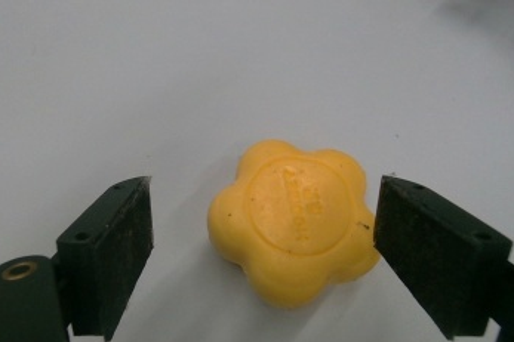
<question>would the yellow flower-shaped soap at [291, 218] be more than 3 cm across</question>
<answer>Yes.</answer>
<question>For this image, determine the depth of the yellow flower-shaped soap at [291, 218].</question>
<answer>11.7 cm from the camera.</answer>
